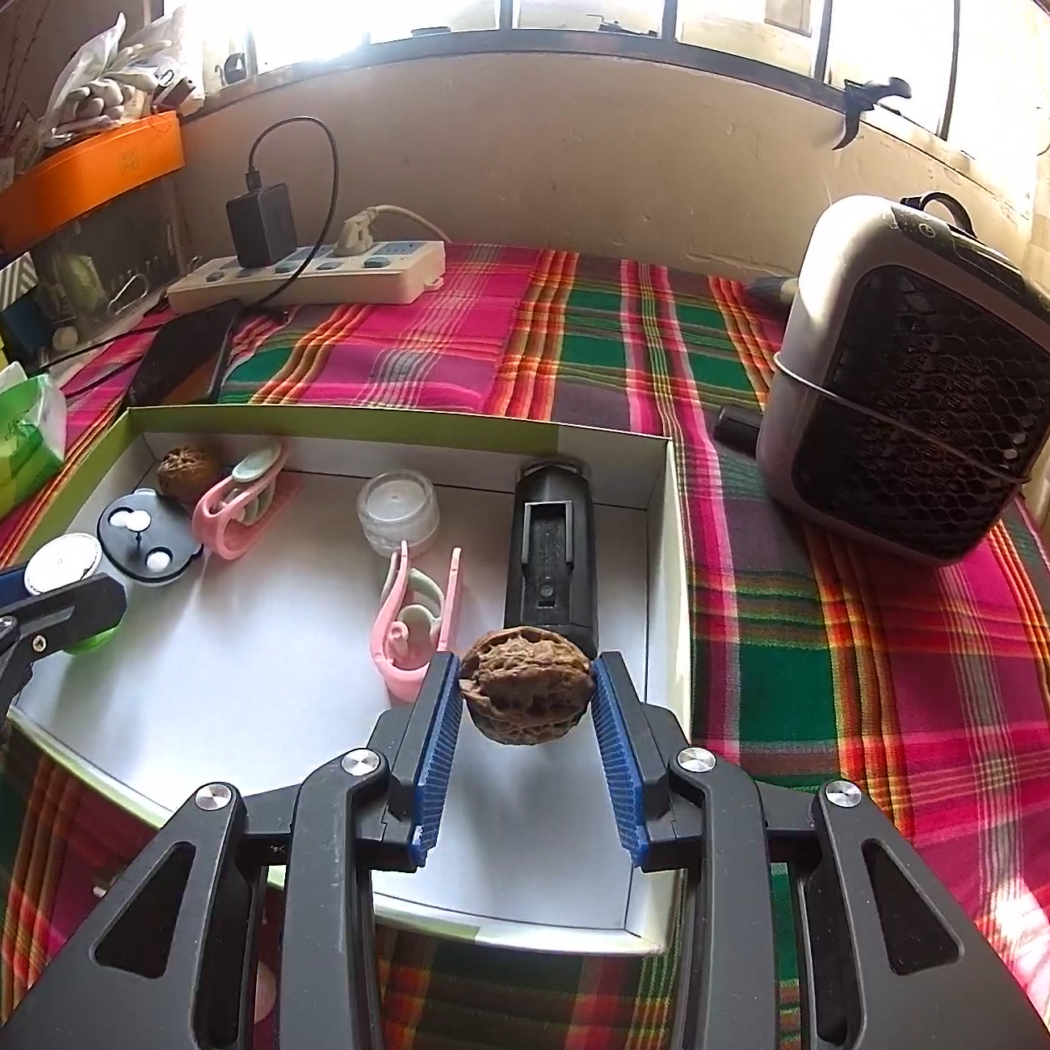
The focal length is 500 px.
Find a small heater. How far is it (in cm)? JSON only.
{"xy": [921, 377], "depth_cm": 11.6}
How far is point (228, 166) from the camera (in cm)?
35.2
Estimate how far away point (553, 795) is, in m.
0.120
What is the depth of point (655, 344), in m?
0.276
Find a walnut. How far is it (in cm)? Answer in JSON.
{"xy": [527, 683], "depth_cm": 10.5}
